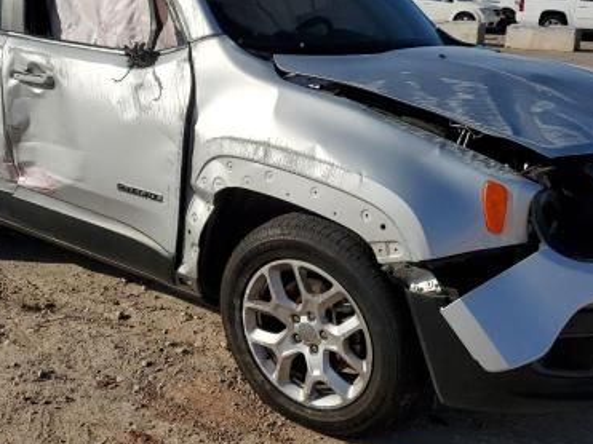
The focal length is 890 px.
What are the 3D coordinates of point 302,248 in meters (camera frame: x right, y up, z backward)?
(0.02, -0.09, -3.14)

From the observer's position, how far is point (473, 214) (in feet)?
9.39

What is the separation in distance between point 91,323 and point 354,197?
183 centimetres

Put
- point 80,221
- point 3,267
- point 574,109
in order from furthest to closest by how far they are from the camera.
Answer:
1. point 3,267
2. point 80,221
3. point 574,109

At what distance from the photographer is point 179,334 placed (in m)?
4.19

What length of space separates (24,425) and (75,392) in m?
0.31

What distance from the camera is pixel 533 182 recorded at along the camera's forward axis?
2894 millimetres

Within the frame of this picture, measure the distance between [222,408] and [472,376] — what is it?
1.08 metres

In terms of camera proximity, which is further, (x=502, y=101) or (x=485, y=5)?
(x=485, y=5)

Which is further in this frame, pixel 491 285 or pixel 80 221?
pixel 80 221

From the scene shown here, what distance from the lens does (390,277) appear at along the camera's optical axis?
2.98 m

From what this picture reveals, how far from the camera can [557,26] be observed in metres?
25.4

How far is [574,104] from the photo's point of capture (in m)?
3.44

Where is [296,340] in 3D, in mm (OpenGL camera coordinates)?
(-1, -444, -3344)

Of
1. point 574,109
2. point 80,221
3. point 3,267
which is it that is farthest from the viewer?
point 3,267

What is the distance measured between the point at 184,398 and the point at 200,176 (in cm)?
90

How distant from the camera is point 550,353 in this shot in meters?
3.03

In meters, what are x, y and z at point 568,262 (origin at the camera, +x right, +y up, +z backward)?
(0.88, -0.13, -2.90)

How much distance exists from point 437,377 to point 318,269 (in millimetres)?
546

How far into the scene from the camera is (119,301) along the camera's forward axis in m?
4.55

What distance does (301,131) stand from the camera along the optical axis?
10.3 ft

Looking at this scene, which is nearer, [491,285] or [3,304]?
[491,285]

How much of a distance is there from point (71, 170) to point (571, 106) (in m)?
2.17
